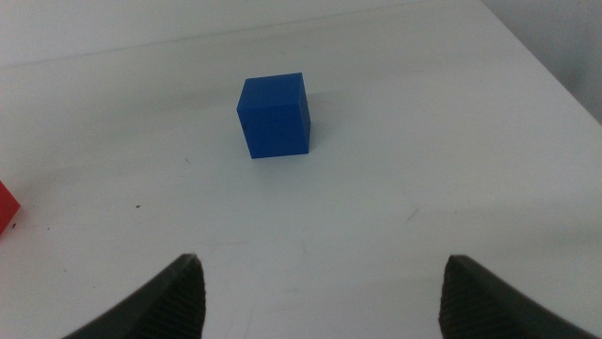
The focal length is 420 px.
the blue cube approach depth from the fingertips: 231 mm
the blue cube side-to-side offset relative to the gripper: left by 28 mm
